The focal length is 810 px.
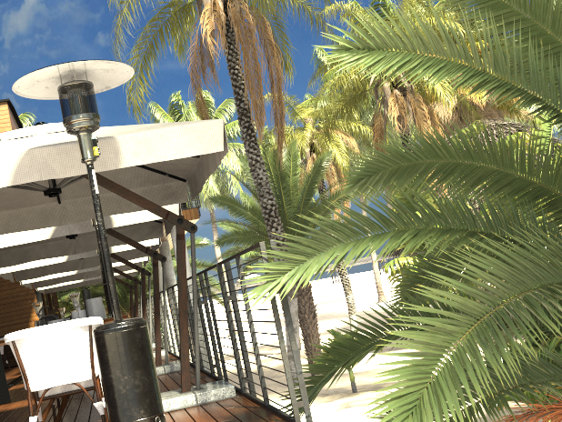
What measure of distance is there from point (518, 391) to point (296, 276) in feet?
4.02

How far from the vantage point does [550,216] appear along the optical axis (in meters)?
4.71

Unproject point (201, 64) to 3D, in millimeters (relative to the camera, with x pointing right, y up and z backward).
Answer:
(-2114, 3895, -21325)

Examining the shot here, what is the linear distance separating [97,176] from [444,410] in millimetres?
4149

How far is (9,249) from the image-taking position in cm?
1034

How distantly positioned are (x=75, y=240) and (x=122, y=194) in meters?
4.61

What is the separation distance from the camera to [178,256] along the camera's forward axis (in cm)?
622

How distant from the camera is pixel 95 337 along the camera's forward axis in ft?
14.4

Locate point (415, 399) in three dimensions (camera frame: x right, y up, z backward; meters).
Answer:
(0.45, -0.63, -2.72)

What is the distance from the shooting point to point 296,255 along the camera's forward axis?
4.29 metres

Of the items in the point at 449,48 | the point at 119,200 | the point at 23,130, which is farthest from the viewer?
the point at 119,200

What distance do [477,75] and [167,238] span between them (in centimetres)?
2384

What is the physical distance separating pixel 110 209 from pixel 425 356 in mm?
5034

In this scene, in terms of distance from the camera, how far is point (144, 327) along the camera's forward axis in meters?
4.44

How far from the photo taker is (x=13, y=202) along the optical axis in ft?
23.1

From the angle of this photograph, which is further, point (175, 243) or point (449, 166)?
point (175, 243)

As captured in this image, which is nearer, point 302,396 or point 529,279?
point 529,279

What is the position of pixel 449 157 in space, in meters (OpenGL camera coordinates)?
(1.09, 0.34, -5.25)

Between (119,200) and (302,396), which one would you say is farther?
(119,200)

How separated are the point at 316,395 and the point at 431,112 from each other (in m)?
18.3

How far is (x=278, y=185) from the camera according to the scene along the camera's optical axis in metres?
21.2

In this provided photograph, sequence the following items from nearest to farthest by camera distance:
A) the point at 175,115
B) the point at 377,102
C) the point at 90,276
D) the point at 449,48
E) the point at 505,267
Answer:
the point at 505,267 → the point at 449,48 → the point at 90,276 → the point at 377,102 → the point at 175,115

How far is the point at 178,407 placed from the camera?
582cm
